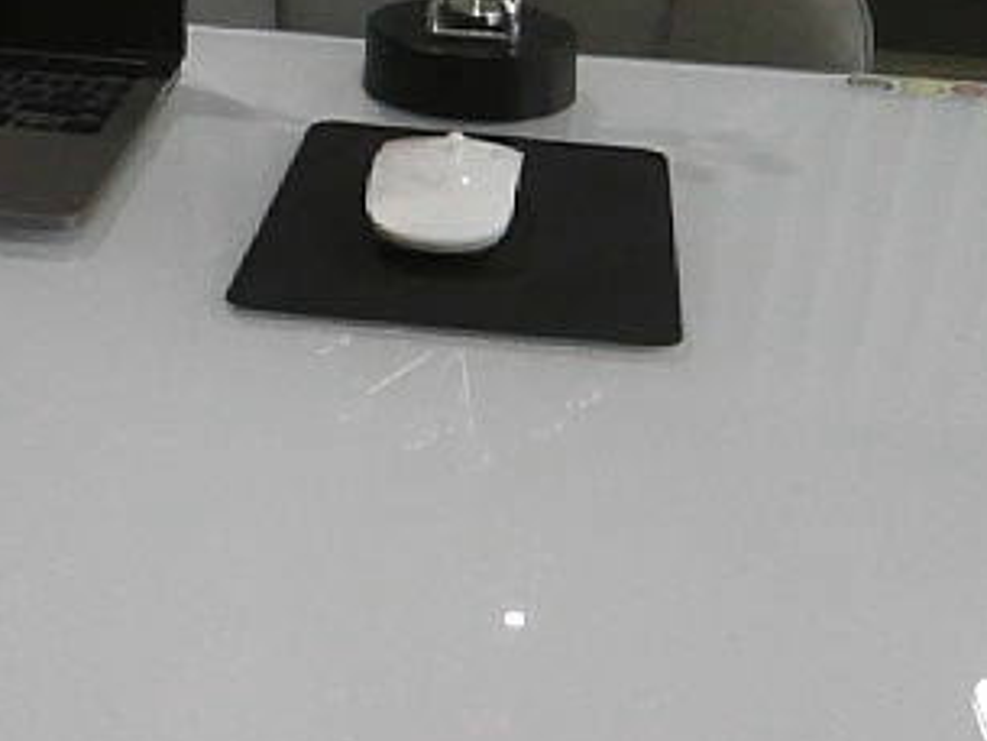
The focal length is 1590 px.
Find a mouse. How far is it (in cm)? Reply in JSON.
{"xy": [438, 192], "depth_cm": 61.0}
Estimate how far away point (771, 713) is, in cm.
39.0
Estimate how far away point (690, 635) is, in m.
0.415
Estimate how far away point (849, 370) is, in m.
0.553
